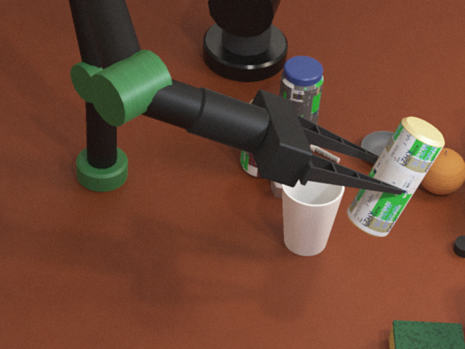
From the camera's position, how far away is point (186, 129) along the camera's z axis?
131.3 cm

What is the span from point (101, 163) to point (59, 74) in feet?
0.91

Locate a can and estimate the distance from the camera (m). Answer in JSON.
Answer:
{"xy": [398, 172], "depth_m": 1.376}

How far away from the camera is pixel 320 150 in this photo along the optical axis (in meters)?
1.97

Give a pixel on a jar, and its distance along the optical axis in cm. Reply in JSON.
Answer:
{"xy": [303, 86], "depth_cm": 192.9}

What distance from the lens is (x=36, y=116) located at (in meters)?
2.01

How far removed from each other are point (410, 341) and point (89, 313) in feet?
1.41

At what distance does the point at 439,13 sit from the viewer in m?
2.28

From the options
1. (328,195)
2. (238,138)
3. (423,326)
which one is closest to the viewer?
(238,138)

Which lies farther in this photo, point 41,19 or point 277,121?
point 41,19

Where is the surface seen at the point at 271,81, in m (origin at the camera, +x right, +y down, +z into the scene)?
(0.064, -0.155, 2.106)

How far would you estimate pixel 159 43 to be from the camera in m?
2.16

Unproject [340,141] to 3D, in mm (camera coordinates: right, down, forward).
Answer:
(120, -37, 1414)

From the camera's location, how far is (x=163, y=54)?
84.26 inches

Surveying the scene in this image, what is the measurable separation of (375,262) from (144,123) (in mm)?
444

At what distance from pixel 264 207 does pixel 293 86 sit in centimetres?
19.5

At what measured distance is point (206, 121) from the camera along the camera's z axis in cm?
129.8

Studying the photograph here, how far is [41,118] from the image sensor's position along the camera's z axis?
2003mm
